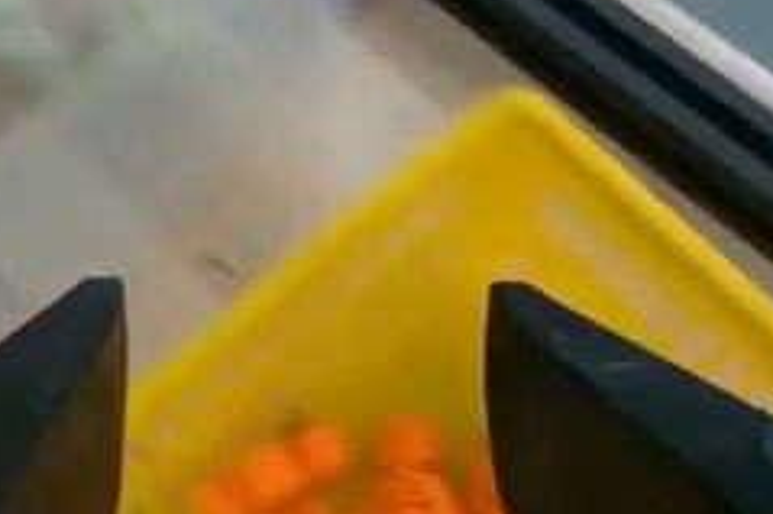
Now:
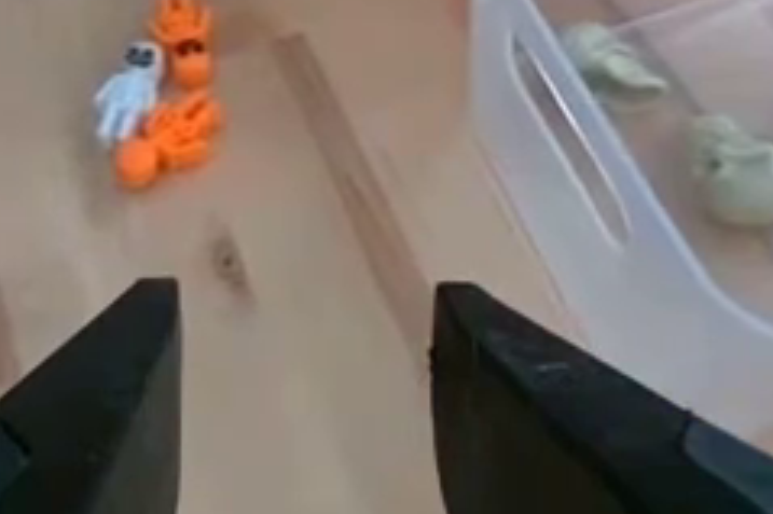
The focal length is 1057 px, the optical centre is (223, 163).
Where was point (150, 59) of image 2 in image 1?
out of view
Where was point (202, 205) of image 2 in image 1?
out of view
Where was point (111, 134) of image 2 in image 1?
out of view
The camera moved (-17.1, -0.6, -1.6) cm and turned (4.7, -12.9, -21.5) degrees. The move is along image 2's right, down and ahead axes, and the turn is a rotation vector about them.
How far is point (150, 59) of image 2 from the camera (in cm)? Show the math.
In image 1: out of view, so can't triangulate
Depth by eye ≈ 31.3 cm
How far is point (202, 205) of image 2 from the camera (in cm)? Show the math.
In image 1: out of view, so can't triangulate
Depth by eye ≈ 29.8 cm
